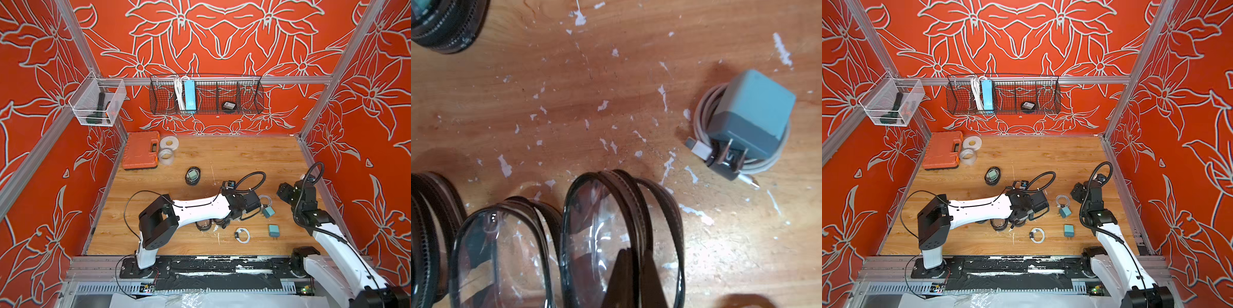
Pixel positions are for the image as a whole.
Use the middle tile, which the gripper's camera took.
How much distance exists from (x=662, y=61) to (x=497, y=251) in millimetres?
193

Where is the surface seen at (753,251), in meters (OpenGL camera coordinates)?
(0.109, -0.072, -0.148)

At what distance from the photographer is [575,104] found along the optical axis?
179mm

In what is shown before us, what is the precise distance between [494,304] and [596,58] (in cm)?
19.7

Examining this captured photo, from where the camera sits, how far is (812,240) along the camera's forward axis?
0.14 meters

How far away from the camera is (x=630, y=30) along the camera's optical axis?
0.17 m

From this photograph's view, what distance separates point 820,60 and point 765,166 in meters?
0.10

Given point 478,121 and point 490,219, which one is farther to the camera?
point 478,121

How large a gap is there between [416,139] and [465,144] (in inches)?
1.93

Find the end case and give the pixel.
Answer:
(596, 223)

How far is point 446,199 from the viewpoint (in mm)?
191

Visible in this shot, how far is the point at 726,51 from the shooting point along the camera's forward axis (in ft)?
0.51

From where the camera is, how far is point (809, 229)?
141 mm

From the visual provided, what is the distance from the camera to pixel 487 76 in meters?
0.20

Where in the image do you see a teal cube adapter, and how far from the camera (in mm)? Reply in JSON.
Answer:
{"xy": [755, 111], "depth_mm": 119}

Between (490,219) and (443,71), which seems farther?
(443,71)

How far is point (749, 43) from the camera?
0.15 meters

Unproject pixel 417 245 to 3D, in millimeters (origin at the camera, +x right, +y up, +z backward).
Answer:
(-141, -61, -163)
